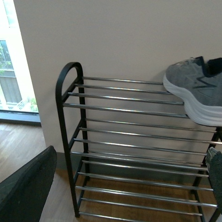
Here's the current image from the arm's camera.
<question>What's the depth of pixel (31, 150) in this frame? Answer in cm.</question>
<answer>~100.9 cm</answer>
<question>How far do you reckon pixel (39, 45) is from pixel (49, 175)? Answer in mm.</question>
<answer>~538 mm</answer>
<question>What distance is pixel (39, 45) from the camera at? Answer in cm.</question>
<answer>~54.6 cm</answer>
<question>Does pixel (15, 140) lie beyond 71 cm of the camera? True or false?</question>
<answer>true</answer>
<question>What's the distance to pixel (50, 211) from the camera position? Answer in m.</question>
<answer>~0.730 m</answer>
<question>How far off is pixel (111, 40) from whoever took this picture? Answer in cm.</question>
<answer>~50.9 cm</answer>
